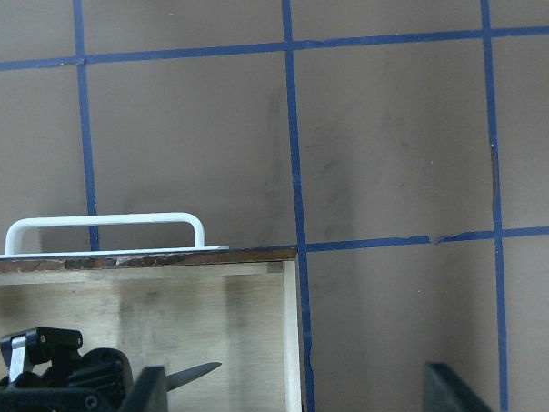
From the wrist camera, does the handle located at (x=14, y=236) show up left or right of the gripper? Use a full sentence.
In this image, the handle located at (x=14, y=236) sits on the gripper's left.
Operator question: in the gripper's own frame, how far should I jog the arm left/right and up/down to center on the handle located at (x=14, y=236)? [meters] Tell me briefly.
Move 0.221 meters to the left and 0.025 meters up.
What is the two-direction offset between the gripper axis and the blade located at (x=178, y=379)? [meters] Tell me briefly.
Shift 0.083 meters to the left and 0.099 meters down.
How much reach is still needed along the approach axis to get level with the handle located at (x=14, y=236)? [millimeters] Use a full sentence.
Depth-wise, along the approach, the handle located at (x=14, y=236) lies in front of the fingers by 201 millimeters.
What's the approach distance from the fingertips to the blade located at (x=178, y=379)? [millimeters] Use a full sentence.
The approach depth from the fingertips to the blade located at (x=178, y=379) is about 196 millimeters.
